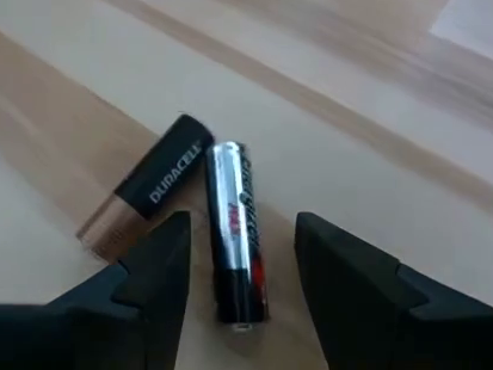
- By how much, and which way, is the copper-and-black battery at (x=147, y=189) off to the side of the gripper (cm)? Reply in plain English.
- To line the gripper up with the copper-and-black battery at (x=147, y=189), it needs to move 2.7 cm left.
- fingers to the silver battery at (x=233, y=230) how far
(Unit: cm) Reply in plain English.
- The silver battery at (x=233, y=230) lies roughly 0.9 cm from the fingertips.
